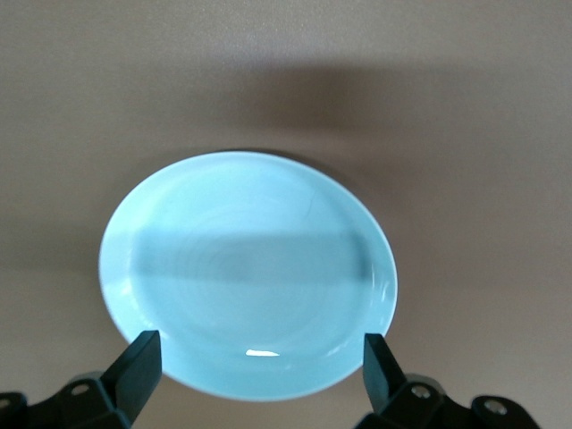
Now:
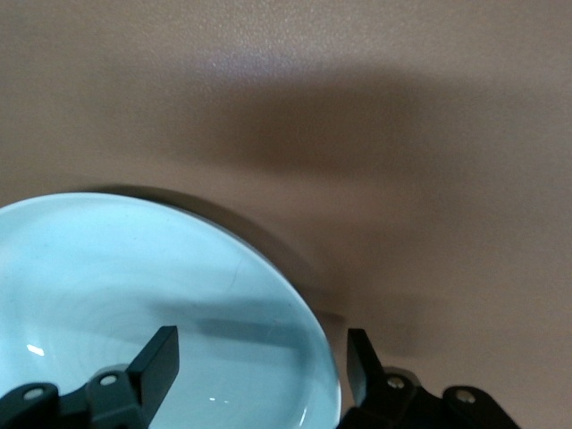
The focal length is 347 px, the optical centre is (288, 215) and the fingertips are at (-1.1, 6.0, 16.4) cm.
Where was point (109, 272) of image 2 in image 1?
[218, 215]
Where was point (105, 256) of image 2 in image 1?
[215, 203]
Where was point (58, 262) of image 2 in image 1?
[180, 214]
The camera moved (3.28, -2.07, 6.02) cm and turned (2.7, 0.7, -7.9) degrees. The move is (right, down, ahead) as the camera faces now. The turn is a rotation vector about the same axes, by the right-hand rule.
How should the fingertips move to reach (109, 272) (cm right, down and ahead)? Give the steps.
Same point in image 1: (218, 215)
Lens distortion: small
Without the rotation = (218, 215) rotated by (-2.7, -0.7, 7.9) degrees = (213, 221)
Parallax in x = 213 - 109 = 104 px
Pixels from centre = 213 - 288 = -75 px
Depth = (focal length * move right - pixels from centre * move ahead) / parallax = (347 * 3.28 - (-75) * 6.02) / 104 = (1138.16 - (-451.5)) / 104 = 1589.66 / 104 = 15.3 cm
Right of the camera = (x - centre x) * depth / focal length = (109 - 288) * 15.3 / 347 = -7.9 cm
Down from the camera = (y - centre y) * depth / focal length = (272 - 215) * 15.3 / 347 = 2.5 cm
From the fingertips = (right, down, depth) - fingertips = (-7.9, 2.5, 15.3) - (-1.1, 6.0, 16.4) = (-6.8, -3.5, -1.1) cm
Between the fingers? no
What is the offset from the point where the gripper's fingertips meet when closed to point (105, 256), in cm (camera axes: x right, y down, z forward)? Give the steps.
Same point in image 1: (215, 203)
Lens distortion: small
Without the rotation = (215, 203) rotated by (-2.7, -0.7, 7.9) degrees = (212, 209)
Parallax in x = 212 - 105 = 107 px
Pixels from centre = 212 - 288 = -76 px
Depth = (focal length * move right - pixels from centre * move ahead) / parallax = (347 * 3.28 - (-76) * 6.02) / 107 = (1138.16 - (-457.52)) / 107 = 1595.68 / 107 = 14.9 cm
Right of the camera = (x - centre x) * depth / focal length = (105 - 288) * 14.9 / 347 = -7.9 cm
Down from the camera = (y - centre y) * depth / focal length = (256 - 215) * 14.9 / 347 = 1.8 cm
From the fingertips = (right, down, depth) - fingertips = (-7.9, 1.8, 14.9) - (-1.1, 6.0, 16.4) = (-6.8, -4.2, -1.5) cm
Between the fingers? no
